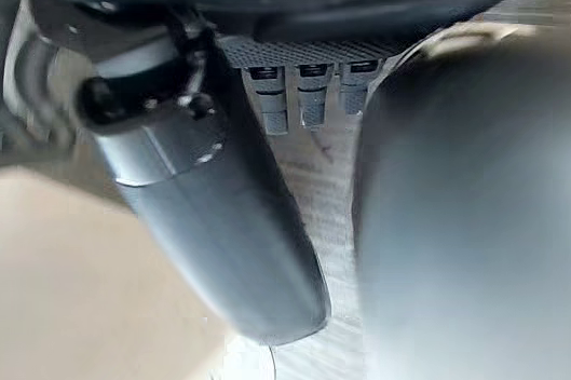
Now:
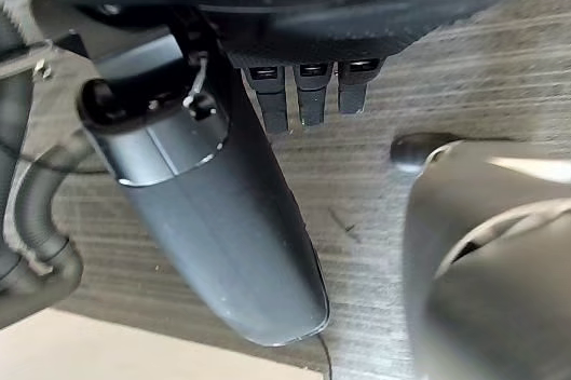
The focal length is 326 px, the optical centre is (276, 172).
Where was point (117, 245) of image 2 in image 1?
hidden
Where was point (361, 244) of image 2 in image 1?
[332, 164]
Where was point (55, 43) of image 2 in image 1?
on the gripper
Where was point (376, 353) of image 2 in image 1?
[328, 259]
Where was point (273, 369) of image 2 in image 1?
hidden
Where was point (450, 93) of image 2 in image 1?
hidden
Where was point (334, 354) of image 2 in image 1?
hidden
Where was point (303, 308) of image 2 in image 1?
on the gripper
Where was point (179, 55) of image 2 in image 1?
on the gripper
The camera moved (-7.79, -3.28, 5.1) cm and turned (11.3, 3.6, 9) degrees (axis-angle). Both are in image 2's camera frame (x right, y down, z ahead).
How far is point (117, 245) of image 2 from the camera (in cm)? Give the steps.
Match in image 1: hidden, so can't triangulate
Depth: about 81.0 cm
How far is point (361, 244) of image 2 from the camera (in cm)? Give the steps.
Match in image 1: (332, 164)
Lens distortion: small
Without the rotation = (332, 164) rotated by (-11.3, -3.6, -9) degrees = (315, 221)
Shift in x = 315 - 361 = -46 px
Pixels from centre = 315 - 276 = 39 px
Depth = (focal length * move right - pixels from centre * move ahead) / shift = (326 * (-7.79) - 39 * 5.1) / (-46) = (-2539.54 - 198.9) / (-46) = -2738.44 / (-46) = 59.5 cm
